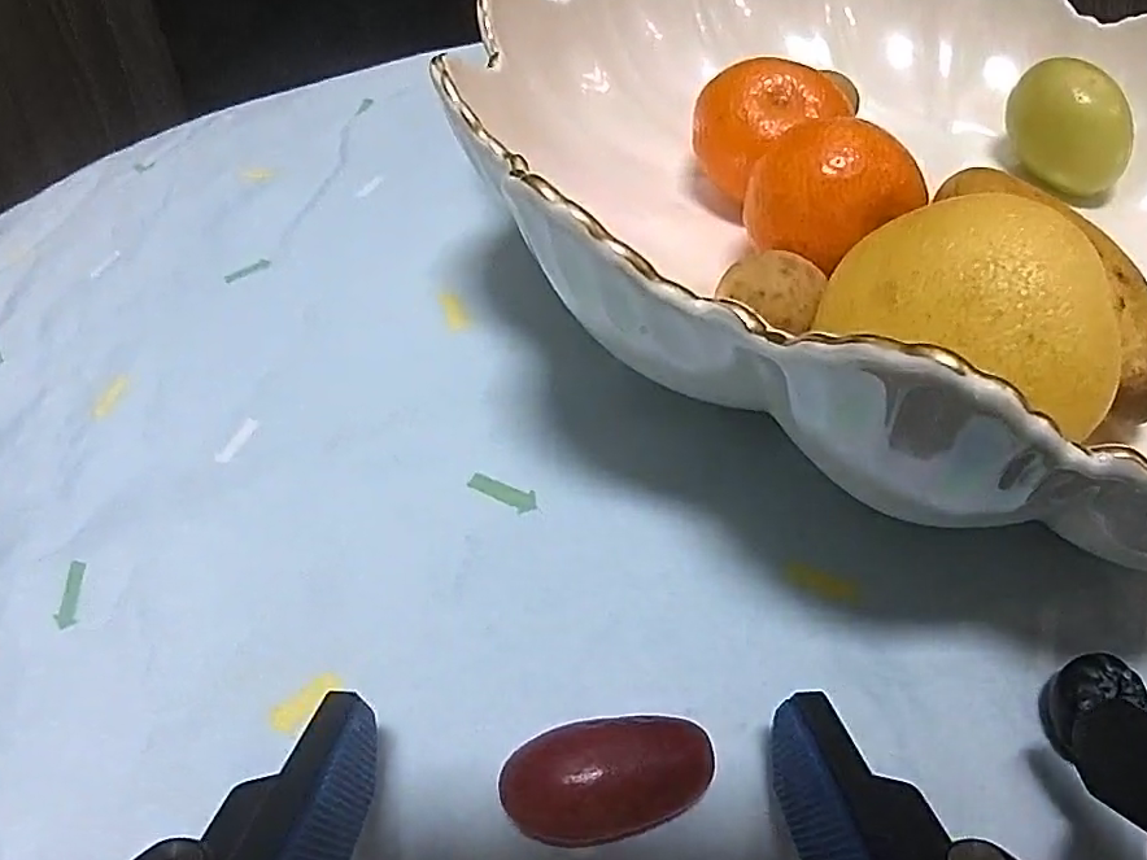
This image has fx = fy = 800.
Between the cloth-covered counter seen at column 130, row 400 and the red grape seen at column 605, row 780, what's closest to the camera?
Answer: the red grape
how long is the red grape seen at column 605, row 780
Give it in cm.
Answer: 3.5 cm
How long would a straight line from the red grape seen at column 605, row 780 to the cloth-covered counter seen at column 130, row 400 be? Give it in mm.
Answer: 156 mm
